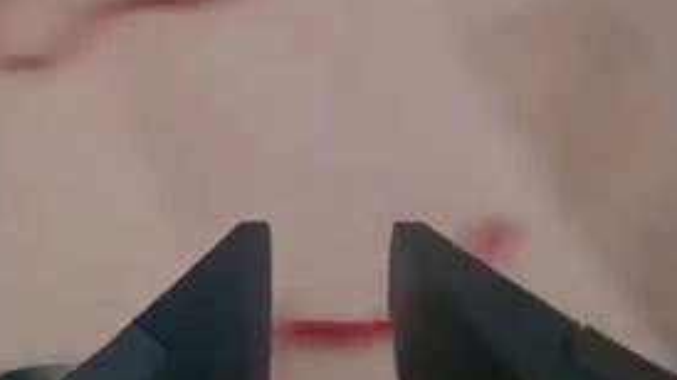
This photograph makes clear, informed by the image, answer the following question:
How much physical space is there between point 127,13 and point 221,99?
40 mm

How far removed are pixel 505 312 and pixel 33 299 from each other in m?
0.138

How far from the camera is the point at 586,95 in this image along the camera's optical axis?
0.230m

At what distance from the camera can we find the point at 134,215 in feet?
0.651

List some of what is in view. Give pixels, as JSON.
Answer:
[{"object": "red band", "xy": [327, 331]}]

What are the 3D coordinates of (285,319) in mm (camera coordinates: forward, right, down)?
(193, -13, 31)

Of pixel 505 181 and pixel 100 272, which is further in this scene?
pixel 505 181

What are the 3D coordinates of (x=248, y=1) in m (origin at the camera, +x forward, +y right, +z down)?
(0.230, -0.027, -0.055)

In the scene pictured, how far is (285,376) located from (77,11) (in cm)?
11.8

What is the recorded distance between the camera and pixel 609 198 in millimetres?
217

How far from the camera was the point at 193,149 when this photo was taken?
20.8cm

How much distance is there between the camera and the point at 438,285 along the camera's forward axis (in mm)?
89

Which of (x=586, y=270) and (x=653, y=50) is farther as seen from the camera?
(x=653, y=50)

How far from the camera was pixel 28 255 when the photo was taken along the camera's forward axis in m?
0.191

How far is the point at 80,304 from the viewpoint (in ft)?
0.615

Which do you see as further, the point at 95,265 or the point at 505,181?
the point at 505,181

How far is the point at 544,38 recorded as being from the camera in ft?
0.775

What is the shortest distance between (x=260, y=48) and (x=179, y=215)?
0.181ft
